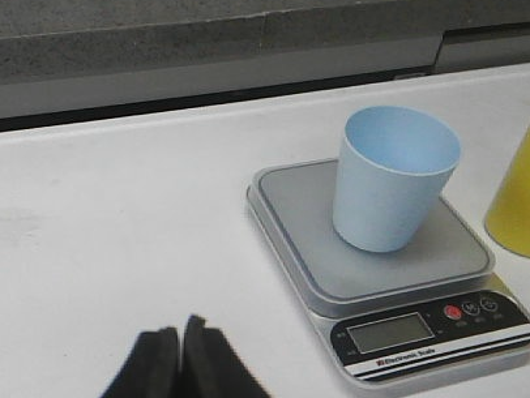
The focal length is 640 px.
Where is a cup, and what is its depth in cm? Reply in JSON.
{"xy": [400, 153], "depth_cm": 45.8}
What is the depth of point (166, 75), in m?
0.630
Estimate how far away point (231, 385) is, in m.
0.097
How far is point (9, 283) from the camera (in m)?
0.474
